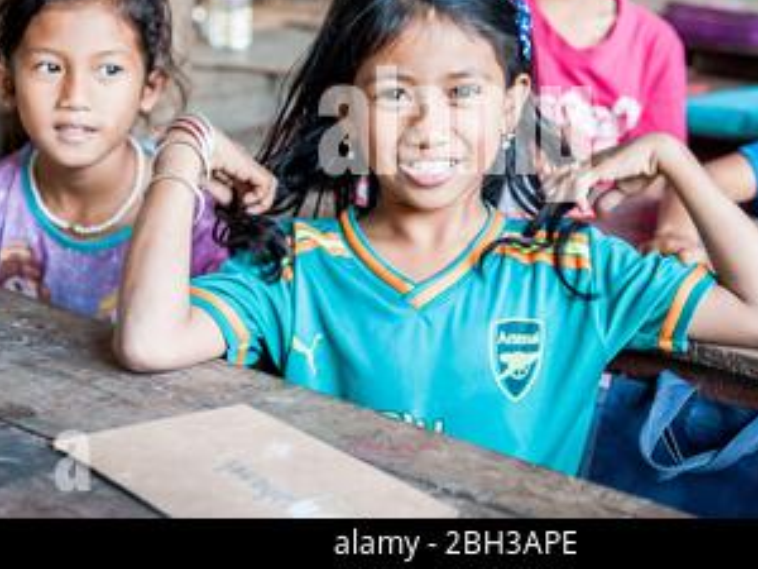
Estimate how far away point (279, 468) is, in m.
1.31
